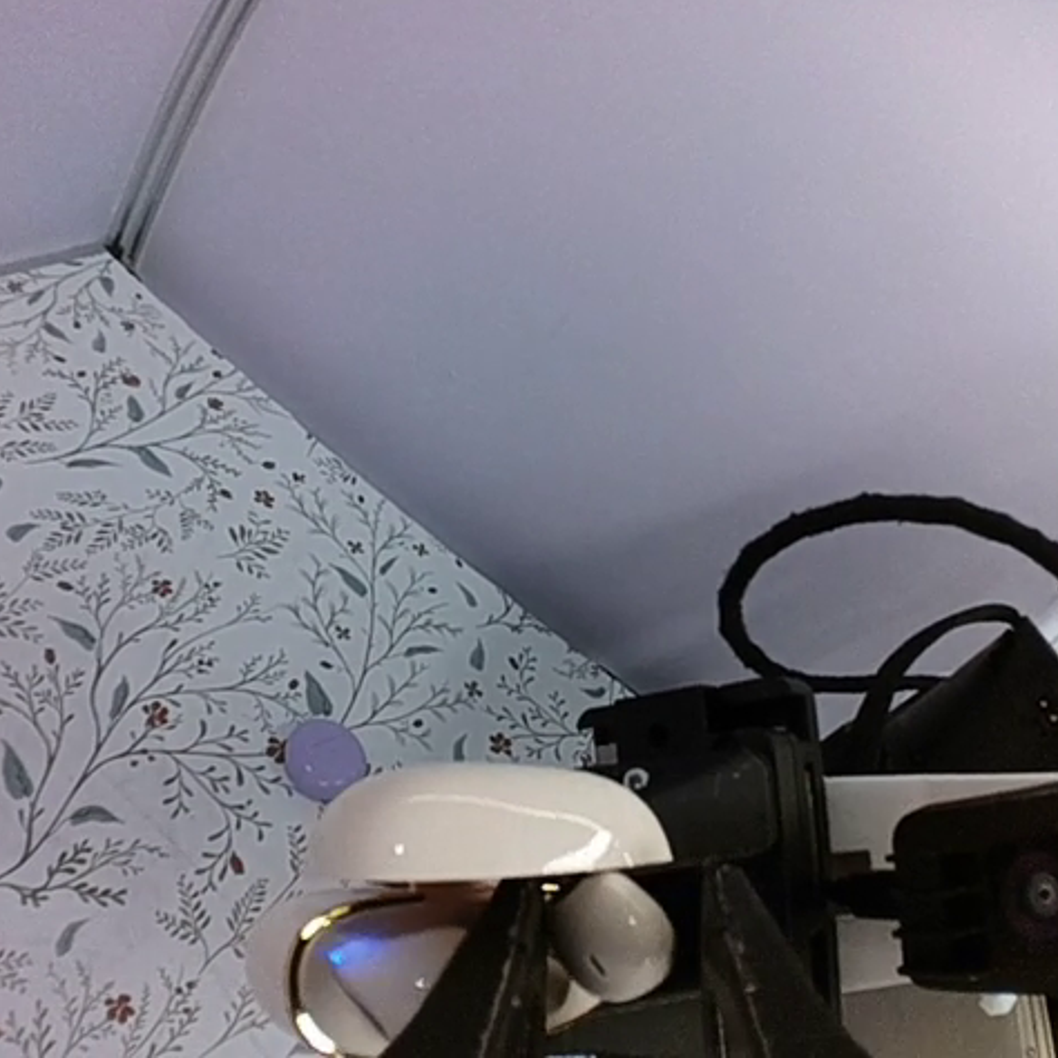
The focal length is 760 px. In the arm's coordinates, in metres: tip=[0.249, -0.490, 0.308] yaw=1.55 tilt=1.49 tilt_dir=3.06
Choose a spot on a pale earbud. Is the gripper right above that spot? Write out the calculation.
Pale earbud: pixel (614, 940)
Going straight down, the gripper lands at: (622, 897)
Error right in the picture ≈ -0.002 m
Error up in the picture ≈ -0.008 m
Picture right, in the arm's axes = (cos(yaw), sin(yaw)) = (cos(1.55), sin(1.55)) = (0.021, 1.000)
Picture up, in the arm's axes = (-sin(yaw), cos(yaw)) = (-1.000, 0.021)
Move = error right × picture right + error up × picture up = -0.002 × (0.021, 1.000) + (-0.008) × (-1.000, 0.021) = (0.008, -0.002) m
Goal = tip + move = (0.249, -0.490) + (0.008, -0.002) = (0.257, -0.492) m
Distance to move = √(0.008² + (-0.002)²) = 0.008 m
Lined up (within 0.02 m)? 0.008 < 0.02, so yes
